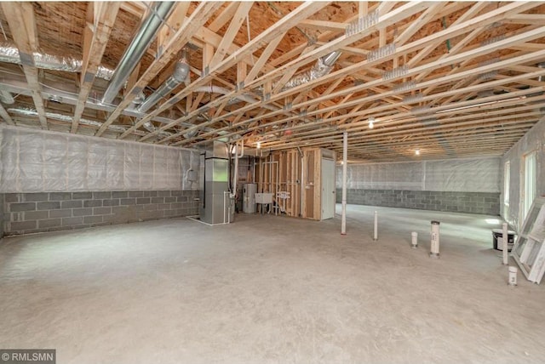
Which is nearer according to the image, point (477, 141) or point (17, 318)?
point (17, 318)

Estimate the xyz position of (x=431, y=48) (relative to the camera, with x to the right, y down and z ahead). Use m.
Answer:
(1.56, -1.31, 2.13)

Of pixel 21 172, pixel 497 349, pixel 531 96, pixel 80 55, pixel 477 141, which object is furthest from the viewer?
pixel 477 141

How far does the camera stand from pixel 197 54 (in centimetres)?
270

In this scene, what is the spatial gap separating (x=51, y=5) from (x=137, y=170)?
4.91m

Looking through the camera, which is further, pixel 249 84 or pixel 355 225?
pixel 355 225

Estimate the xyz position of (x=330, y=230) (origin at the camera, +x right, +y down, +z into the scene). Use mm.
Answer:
(1470, 1234, 5484)

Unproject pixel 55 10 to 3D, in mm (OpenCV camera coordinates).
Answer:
(-2023, -1602, 2031)

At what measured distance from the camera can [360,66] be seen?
216 cm

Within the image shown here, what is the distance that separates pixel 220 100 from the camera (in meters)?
2.98

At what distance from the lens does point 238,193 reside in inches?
343

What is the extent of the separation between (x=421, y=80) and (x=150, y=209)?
7136 mm

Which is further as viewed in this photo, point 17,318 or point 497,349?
point 17,318

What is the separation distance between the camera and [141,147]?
6371 millimetres

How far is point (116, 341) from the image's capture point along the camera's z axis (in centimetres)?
162

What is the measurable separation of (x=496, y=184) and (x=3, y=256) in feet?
45.7

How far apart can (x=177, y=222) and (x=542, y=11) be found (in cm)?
738

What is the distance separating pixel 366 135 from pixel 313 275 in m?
4.14

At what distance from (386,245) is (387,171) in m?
8.03

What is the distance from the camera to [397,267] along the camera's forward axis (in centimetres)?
310

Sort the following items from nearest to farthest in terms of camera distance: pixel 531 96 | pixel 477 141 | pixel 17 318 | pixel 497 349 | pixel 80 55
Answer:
pixel 497 349, pixel 17 318, pixel 80 55, pixel 531 96, pixel 477 141

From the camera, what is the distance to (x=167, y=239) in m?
4.49

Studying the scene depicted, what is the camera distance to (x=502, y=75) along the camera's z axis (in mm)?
2836
